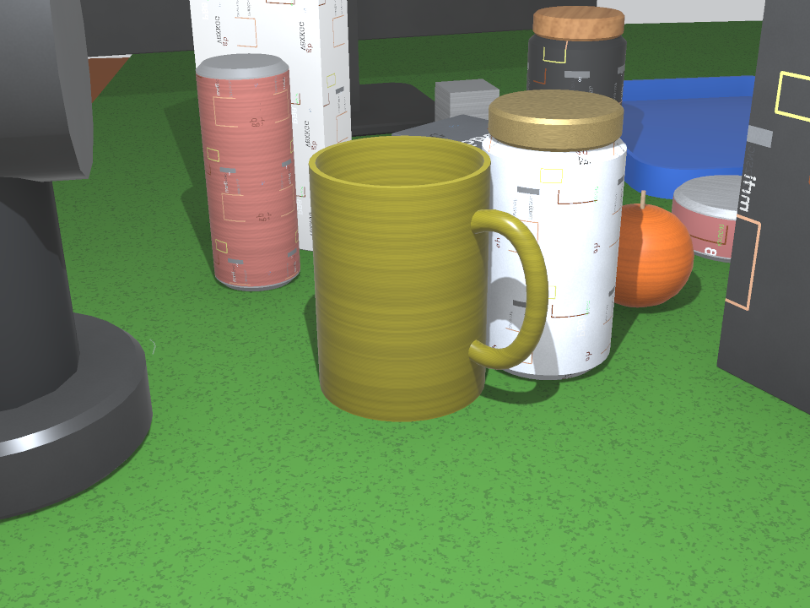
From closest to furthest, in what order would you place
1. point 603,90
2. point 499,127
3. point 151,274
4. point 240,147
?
point 499,127 < point 240,147 < point 151,274 < point 603,90

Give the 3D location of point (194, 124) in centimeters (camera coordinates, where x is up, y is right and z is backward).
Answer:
(17.3, -20.3, -97.9)

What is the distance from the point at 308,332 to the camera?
1.848 feet

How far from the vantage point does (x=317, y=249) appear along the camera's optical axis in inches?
18.35

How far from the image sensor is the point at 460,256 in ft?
1.48

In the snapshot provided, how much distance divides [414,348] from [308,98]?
0.766ft

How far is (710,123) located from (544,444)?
0.59 metres

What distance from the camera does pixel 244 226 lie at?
593mm

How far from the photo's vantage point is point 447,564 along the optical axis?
0.38 meters

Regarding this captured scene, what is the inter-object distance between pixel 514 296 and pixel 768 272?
0.12 m

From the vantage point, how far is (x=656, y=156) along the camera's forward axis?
33.66 inches

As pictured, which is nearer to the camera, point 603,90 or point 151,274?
point 151,274

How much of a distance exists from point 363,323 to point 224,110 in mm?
179

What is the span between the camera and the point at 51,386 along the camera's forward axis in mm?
433

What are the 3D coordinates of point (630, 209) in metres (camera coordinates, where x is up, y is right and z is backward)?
(0.053, 0.127, -0.572)

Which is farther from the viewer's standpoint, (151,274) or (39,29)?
(151,274)

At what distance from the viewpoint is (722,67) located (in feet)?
3.92
